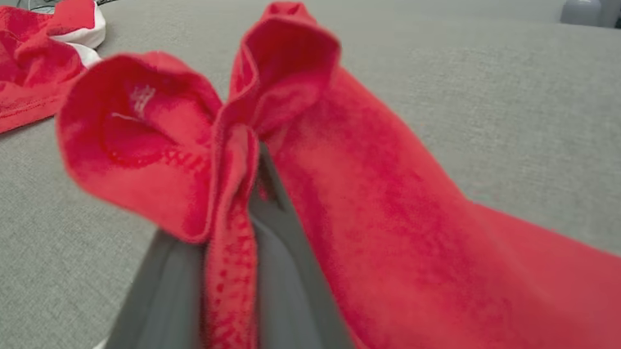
Q1. Report the depth value at the surface at (x=443, y=55).
A1. Around 0.288 m.

Q2. Tell me the distance from the viewpoint to the surface at (x=446, y=158).
A2. Around 0.222 m.

Q3. Pick the nearer of the surface at (x=611, y=224) and the surface at (x=18, y=134).
A3. The surface at (x=611, y=224).

Q4. What's the camera depth reading for the surface at (x=510, y=69)?
A4. Around 0.269 m.

Q5. What distance is the surface at (x=65, y=70) from the camera at?
A5. Around 0.336 m.

Q6. Compute the depth of the surface at (x=519, y=58) in camera coordinates.
A6. Around 0.277 m.

